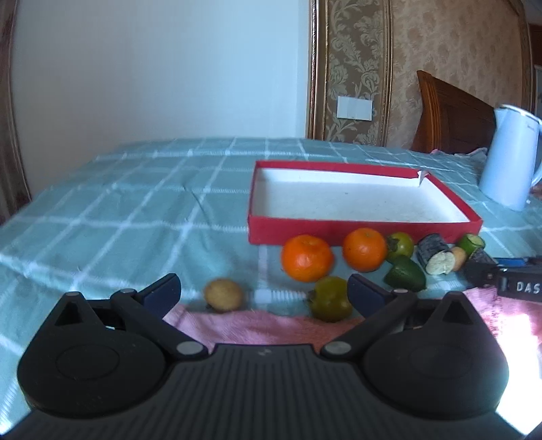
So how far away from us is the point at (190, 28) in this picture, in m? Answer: approx. 0.703 m
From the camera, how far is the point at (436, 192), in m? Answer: approx. 0.365 m
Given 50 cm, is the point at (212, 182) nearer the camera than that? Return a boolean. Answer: true
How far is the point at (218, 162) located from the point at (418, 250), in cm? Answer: approx. 40.7 cm
